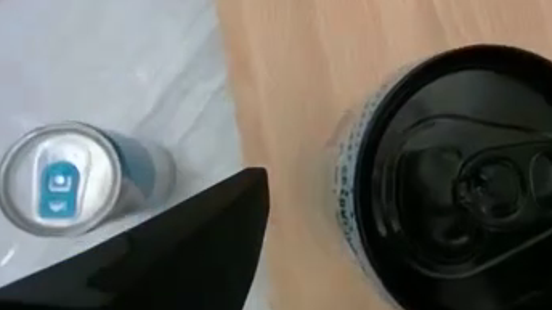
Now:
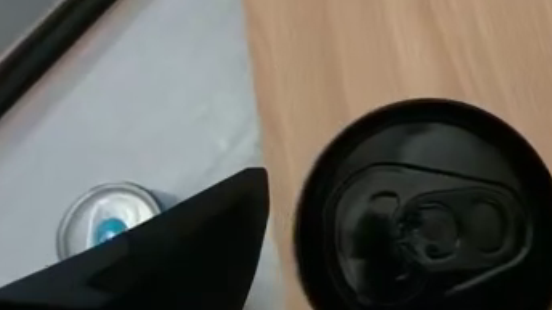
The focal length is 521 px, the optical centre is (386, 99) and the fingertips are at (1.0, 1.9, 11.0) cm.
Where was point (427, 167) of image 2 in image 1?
[486, 120]
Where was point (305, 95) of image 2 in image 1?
[277, 32]
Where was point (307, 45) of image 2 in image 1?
out of view
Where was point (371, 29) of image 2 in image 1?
out of view
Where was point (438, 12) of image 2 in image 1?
out of view
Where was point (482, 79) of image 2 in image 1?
[463, 20]
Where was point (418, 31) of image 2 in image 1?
out of view
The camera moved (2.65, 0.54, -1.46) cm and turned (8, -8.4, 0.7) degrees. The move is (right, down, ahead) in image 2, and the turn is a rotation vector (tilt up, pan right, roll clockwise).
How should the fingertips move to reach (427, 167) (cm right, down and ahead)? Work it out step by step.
Match in image 1: (486, 120)
Lens distortion: small
Without the rotation = (486, 120) rotated by (-8, 8.4, -0.7) degrees = (571, 194)
Disparity in x = 571 − 427 = 144 px
Pixels from centre = 571 − 386 = 185 px
Depth = (focal length × move right − pixels from centre × move ahead) ÷ disparity = (521 × 2.65 − 185 × (-1.46)) ÷ 144 = (1380.65 − (-270.1)) ÷ 144 = 1650.75 ÷ 144 = 11.5 cm
Right of the camera = (x − centre x) × depth ÷ focal length = (427 − 386) × 11.5 ÷ 521 = 0.9 cm
Down from the camera = (y − centre y) × depth ÷ focal length = (167 − 99) × 11.5 ÷ 521 = 1.5 cm
Offset = (right, down, depth) − fingertips = (0.9, 1.5, 11.5) − (1.0, 1.9, 11.0) = (-0.1, -0.4, 0.5) cm
Between the fingers? maybe
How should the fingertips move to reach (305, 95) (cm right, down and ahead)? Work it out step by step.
Match in image 1: (277, 32)
Lens distortion: small
Without the rotation = (277, 32) rotated by (-8, 8.4, -0.7) degrees = (355, 107)
Disparity in x = 355 − 305 = 50 px
Pixels from centre = 355 − 386 = -31 px
Depth = (focal length × move right − pixels from centre × move ahead) ÷ disparity = (521 × 2.65 − (-31) × (-1.46)) ÷ 50 = (1380.65 − 45.26) ÷ 50 = 1335.39 ÷ 50 = 26.7 cm
Right of the camera = (x − centre x) × depth ÷ focal length = (305 − 386) × 26.7 ÷ 521 = -4.2 cm
Down from the camera = (y − centre y) × depth ÷ focal length = (95 − 99) × 26.7 ÷ 521 = -0.2 cm
Offset = (right, down, depth) − fingertips = (-4.2, -0.2, 26.7) − (1.0, 1.9, 11.0) = (-5.2, -2.1, 15.7) cm
Between the fingers? no
